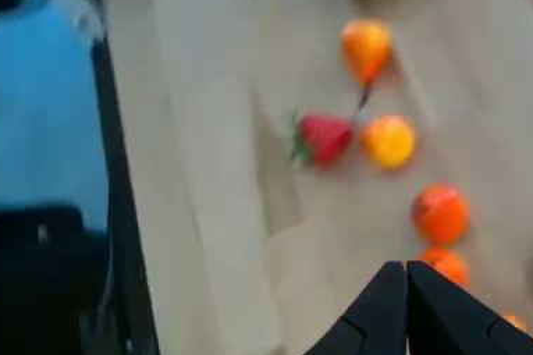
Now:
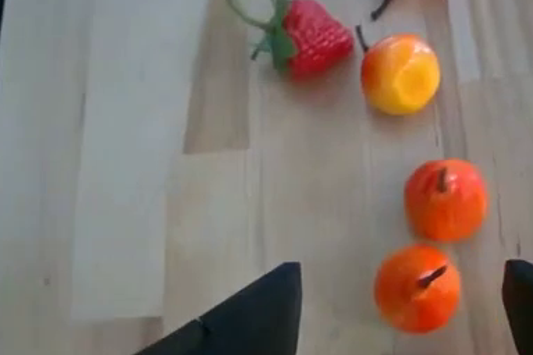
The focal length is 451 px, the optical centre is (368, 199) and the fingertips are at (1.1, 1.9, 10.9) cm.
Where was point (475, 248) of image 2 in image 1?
[470, 240]
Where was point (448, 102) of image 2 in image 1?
[425, 145]
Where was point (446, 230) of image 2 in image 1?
[443, 234]
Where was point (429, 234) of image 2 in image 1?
[435, 240]
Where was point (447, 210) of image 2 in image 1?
[438, 221]
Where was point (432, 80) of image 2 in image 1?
[407, 139]
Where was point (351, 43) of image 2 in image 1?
[348, 132]
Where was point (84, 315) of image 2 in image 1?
out of view
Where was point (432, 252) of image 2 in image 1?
[441, 252]
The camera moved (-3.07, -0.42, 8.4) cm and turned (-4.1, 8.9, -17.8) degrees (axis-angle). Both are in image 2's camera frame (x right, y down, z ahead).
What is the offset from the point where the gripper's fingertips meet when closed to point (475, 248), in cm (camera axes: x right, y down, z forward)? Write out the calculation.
Match in image 1: (470, 240)
Lens distortion: small
Without the rotation = (470, 240) rotated by (4.1, -8.9, 17.8) degrees = (387, 225)
Parallax in x = 387 - 475 = -88 px
Pixels from centre = 387 - 368 = 19 px
Depth = (focal length * move right - pixels from centre * move ahead) / parallax = (451 * (-3.07) - 19 * 8.4) / (-88) = (-1384.57 - 159.6) / (-88) = -1544.17 / (-88) = 17.5 cm
Right of the camera = (x - centre x) * depth / focal length = (475 - 368) * 17.5 / 451 = 4.2 cm
Down from the camera = (y - centre y) * depth / focal length = (248 - 199) * 17.5 / 451 = 1.9 cm
From the fingertips = (right, down, depth) - fingertips = (4.2, 1.9, 17.5) - (1.1, 1.9, 10.9) = (3.1, 0.0, 6.6) cm
Would closing now pinch that exact spot? no
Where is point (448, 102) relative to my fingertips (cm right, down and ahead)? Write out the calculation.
Match in image 1: (425, 145)
Lens distortion: small
Without the rotation = (425, 145) rotated by (4.1, -8.9, 17.8) degrees = (375, 122)
Parallax in x = 375 - 448 = -73 px
Pixels from centre = 375 - 368 = 7 px
Depth = (focal length * move right - pixels from centre * move ahead) / parallax = (451 * (-3.07) - 7 * 8.4) / (-73) = (-1384.57 - 58.8) / (-73) = -1443.37 / (-73) = 19.8 cm
Right of the camera = (x - centre x) * depth / focal length = (448 - 368) * 19.8 / 451 = 3.5 cm
Down from the camera = (y - centre y) * depth / focal length = (102 - 199) * 19.8 / 451 = -4.3 cm
From the fingertips = (right, down, depth) - fingertips = (3.5, -4.3, 19.8) - (1.1, 1.9, 10.9) = (2.4, -6.2, 8.9) cm
Would closing now pinch that exact spot? no
